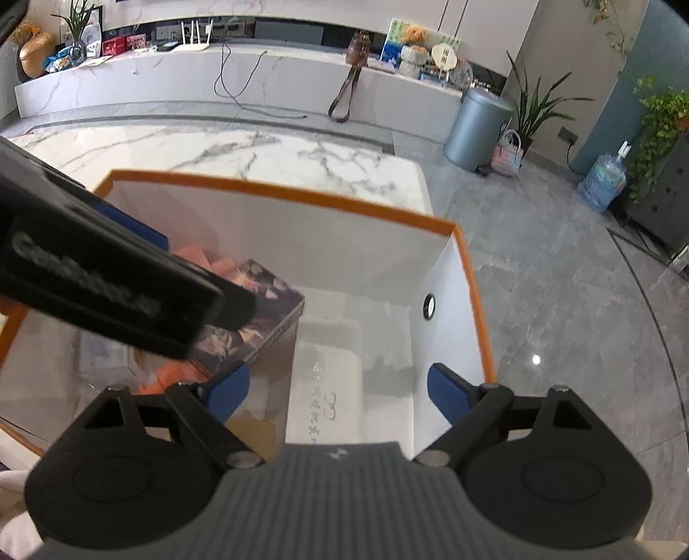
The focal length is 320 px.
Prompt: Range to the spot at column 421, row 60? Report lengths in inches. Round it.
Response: I'd estimate 51 in.

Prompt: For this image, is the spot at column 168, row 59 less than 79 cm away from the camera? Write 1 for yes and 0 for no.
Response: 0

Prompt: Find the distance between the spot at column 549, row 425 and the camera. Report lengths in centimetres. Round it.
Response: The camera is 7 cm from the spot at column 549, row 425.

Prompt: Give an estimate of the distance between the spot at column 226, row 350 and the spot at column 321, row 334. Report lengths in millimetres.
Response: I'd say 84 mm.

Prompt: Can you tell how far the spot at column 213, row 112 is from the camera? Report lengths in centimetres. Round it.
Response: Roughly 134 cm from the viewpoint.

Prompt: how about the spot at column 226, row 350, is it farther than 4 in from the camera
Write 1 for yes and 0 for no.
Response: 1

